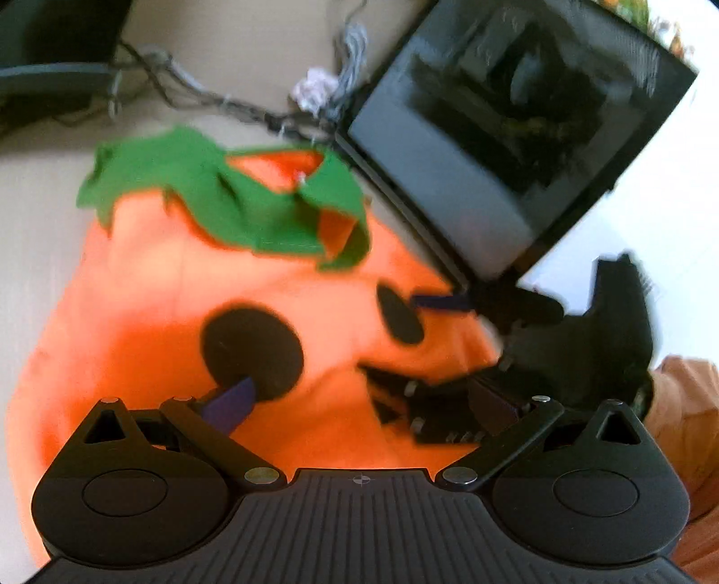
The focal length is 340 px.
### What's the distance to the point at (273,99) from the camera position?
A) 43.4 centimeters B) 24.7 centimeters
A)

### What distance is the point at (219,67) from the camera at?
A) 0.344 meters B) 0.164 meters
A)

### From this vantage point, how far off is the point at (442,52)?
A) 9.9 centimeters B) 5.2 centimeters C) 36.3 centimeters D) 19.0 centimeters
C)

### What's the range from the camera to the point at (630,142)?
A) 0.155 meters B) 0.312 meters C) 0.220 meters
C)

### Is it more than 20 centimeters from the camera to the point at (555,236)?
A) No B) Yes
B)

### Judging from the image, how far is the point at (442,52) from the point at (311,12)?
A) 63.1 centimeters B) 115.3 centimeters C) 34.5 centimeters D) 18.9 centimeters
D)

